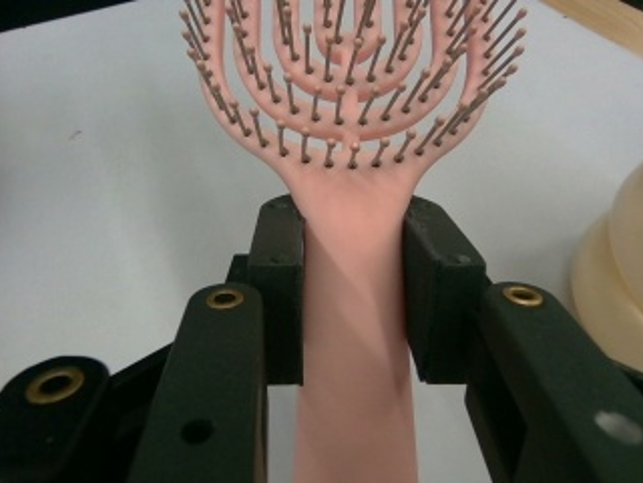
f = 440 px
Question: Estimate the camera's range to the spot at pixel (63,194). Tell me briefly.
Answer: 23.5 centimeters from the camera.

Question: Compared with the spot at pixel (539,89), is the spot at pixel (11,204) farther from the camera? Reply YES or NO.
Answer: NO

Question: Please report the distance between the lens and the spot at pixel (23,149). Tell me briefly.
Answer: Roughly 25.7 centimeters.

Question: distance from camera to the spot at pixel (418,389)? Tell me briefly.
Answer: 17.3 centimeters.

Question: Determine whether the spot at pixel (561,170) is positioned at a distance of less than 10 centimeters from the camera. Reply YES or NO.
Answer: NO

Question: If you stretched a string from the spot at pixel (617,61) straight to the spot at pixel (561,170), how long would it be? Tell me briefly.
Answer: Roughly 13.0 centimeters in a straight line.

